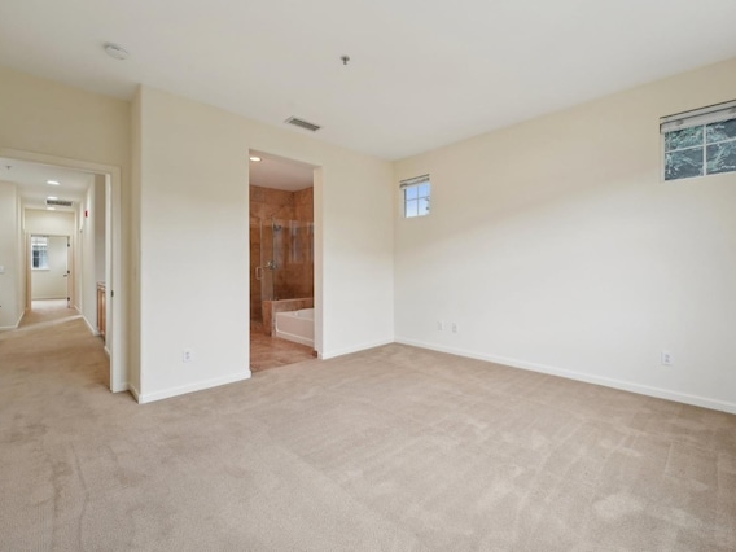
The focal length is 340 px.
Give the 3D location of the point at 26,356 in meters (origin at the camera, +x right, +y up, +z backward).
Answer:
(-4.29, -1.02, -4.54)

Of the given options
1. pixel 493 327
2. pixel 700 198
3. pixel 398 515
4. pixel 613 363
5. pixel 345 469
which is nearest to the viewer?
pixel 398 515

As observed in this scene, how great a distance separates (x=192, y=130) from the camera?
328 centimetres

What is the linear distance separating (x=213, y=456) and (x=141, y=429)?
0.77 m

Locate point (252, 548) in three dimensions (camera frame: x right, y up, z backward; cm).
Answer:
(-47, -112, -144)

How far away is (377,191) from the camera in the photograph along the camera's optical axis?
5.04 m

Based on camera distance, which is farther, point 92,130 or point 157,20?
point 92,130

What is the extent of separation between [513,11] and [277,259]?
19.1ft

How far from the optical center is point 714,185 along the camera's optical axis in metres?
2.58

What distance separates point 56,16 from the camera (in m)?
2.27

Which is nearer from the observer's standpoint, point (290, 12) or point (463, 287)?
point (290, 12)

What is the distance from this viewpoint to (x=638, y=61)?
2.58 m

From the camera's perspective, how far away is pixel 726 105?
2.54 metres

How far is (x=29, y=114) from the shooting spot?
293cm

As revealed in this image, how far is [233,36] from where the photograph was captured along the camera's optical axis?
242 centimetres

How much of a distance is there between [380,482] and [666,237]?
3032 mm

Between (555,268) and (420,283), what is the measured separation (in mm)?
1843

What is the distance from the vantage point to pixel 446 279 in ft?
14.9

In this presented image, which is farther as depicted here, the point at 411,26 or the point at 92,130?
the point at 92,130

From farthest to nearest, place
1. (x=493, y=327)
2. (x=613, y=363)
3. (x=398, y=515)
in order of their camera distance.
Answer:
(x=493, y=327), (x=613, y=363), (x=398, y=515)

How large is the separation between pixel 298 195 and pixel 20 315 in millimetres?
5956

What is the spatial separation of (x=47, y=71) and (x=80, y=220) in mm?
7234

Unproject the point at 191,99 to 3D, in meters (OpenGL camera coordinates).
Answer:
(-1.63, 1.64, -3.26)
